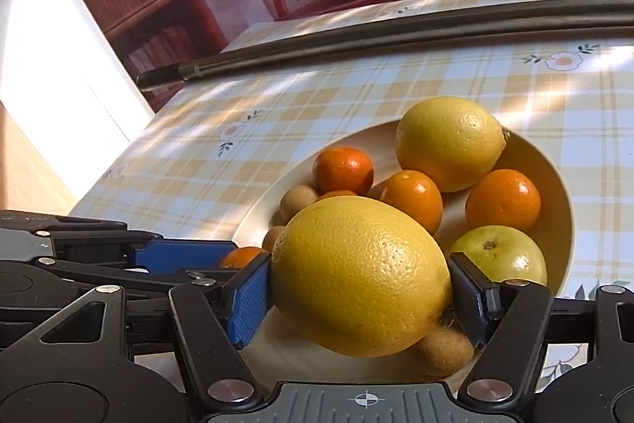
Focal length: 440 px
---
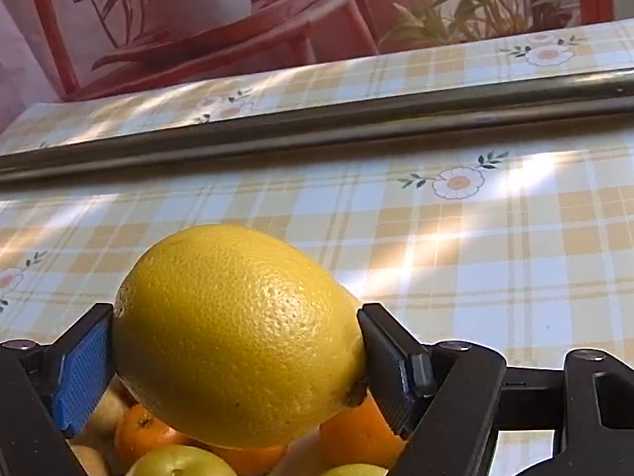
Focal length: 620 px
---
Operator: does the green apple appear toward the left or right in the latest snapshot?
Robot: left
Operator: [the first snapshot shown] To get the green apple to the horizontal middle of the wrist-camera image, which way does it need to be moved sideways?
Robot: left
